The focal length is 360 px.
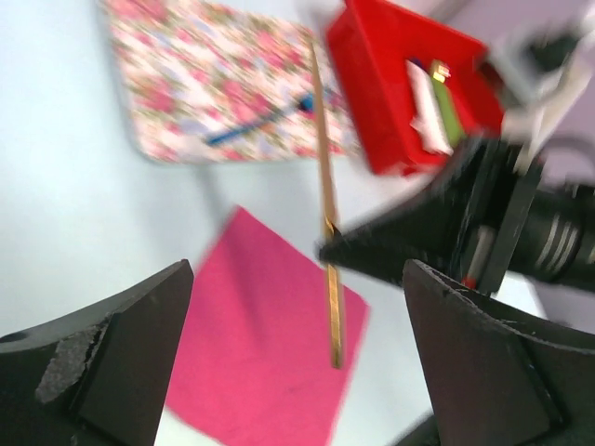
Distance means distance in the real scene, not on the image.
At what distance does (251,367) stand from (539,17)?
83.2 cm

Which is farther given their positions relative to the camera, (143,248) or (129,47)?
(129,47)

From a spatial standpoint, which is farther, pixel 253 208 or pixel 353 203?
pixel 353 203

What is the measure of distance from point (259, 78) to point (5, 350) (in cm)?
45.4

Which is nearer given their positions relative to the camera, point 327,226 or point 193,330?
point 327,226

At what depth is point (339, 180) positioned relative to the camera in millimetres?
489

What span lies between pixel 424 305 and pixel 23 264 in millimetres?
285

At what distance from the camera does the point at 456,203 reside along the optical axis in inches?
8.19

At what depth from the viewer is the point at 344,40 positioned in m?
0.538

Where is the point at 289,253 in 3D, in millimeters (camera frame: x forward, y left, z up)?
(403, 12, -30)

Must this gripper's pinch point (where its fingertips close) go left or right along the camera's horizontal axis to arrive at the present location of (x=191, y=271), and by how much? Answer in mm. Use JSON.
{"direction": "left", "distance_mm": 43}

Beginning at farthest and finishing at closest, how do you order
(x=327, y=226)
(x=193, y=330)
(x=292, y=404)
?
1. (x=292, y=404)
2. (x=193, y=330)
3. (x=327, y=226)

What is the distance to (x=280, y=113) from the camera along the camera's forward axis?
0.464 m

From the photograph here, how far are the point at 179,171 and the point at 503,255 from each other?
0.963 feet

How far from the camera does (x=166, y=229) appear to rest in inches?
13.21

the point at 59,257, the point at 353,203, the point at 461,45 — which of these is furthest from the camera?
the point at 461,45

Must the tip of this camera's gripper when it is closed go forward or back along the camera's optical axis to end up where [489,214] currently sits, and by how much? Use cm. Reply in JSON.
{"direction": "forward", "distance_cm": 5.0}

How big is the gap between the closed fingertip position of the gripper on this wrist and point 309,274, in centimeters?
26.2

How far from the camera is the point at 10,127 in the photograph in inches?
11.43

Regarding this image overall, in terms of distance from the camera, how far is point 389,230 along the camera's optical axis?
0.227m

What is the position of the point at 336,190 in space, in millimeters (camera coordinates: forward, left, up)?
(479, -46, 46)

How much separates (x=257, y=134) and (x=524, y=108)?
0.293m

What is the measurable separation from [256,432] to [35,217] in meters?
0.256

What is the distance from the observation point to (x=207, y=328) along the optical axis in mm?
325

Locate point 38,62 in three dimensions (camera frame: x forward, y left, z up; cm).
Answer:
(31.9, 23.3, 14.5)

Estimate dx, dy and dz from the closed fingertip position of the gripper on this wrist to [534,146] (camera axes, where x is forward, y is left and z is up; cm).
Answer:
(4.0, -12.4, 5.9)

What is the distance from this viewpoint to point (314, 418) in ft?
1.165
